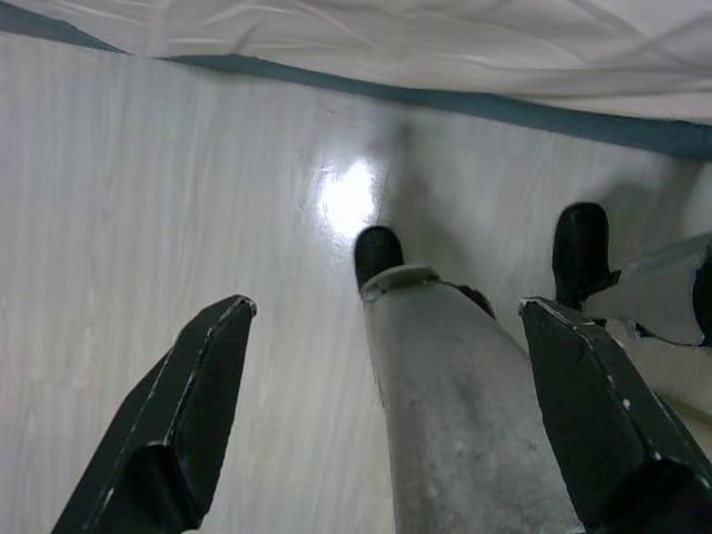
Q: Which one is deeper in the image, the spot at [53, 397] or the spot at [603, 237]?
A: The spot at [53, 397].
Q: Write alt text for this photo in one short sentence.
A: Two dark gripper fingers point over a pale floor, with grey black-tipped parts nearby and light fabric along the top.
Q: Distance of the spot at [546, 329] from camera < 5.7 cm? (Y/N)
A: N.
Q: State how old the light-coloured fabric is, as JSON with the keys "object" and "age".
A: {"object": "light-coloured fabric", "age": "can't tell from the photo"}
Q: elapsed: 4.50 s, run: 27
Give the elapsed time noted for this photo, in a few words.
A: 4.50 s
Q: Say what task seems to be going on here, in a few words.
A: Unclear; an empty gripper over a floor
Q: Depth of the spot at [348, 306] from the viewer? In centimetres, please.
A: 65.1 cm.
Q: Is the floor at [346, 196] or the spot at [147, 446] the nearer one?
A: The spot at [147, 446].
